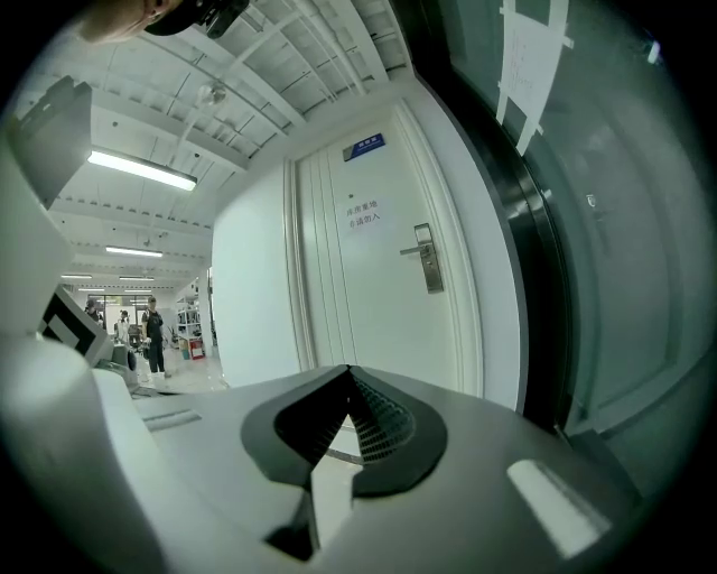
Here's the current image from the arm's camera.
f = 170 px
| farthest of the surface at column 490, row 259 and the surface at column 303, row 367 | surface at column 303, row 367 |
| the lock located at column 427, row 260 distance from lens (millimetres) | 776 |
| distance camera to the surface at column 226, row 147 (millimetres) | 1239 |
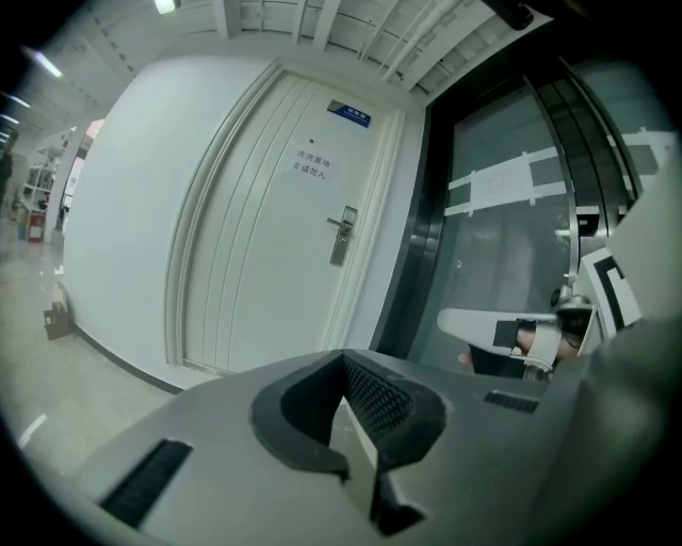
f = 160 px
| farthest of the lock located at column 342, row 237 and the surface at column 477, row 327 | lock located at column 342, row 237 |
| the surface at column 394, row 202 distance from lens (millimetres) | 925 |
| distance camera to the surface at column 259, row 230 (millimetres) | 766 |
